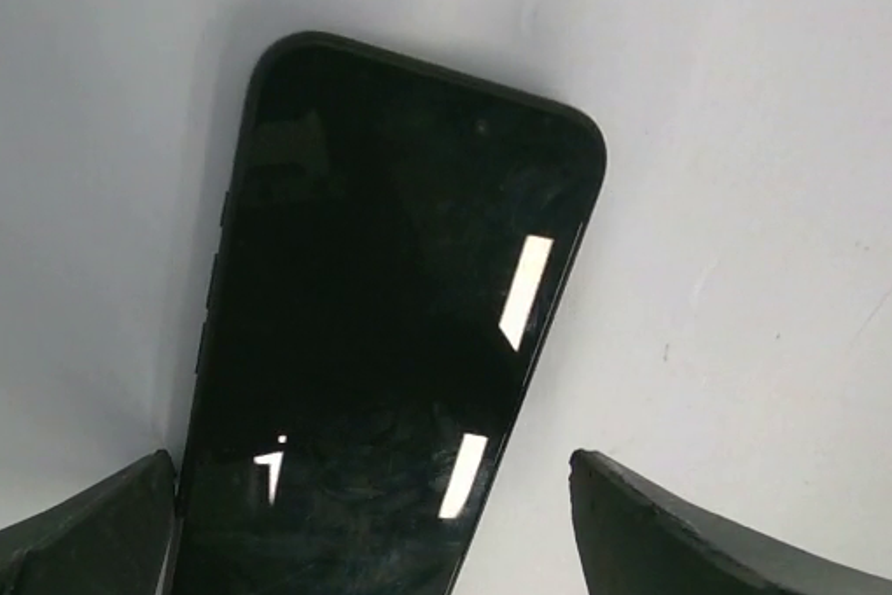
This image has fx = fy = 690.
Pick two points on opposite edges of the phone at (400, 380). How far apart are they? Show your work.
Real span ≈ 6.9 cm
Edge pixels: (204, 340), (517, 405)
Span in pixels = √((517 − 204)² + (405 − 340)²) = 320 px
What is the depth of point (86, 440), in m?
0.144
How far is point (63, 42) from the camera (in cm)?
11.4
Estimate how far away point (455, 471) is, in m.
0.158
